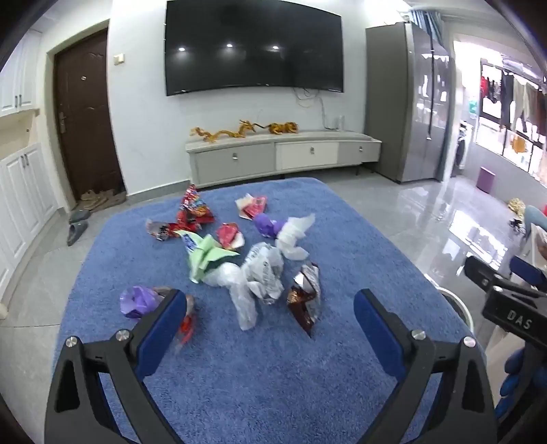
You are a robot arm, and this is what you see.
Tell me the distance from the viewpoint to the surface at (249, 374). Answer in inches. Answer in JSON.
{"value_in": 6.8}
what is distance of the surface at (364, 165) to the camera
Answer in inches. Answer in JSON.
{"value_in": 84.0}
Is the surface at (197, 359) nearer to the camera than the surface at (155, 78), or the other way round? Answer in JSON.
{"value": "surface at (197, 359)"}
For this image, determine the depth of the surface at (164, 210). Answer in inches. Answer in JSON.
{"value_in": 17.4}
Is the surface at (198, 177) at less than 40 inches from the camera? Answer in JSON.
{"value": false}
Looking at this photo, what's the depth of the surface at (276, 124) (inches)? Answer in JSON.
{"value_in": 61.4}
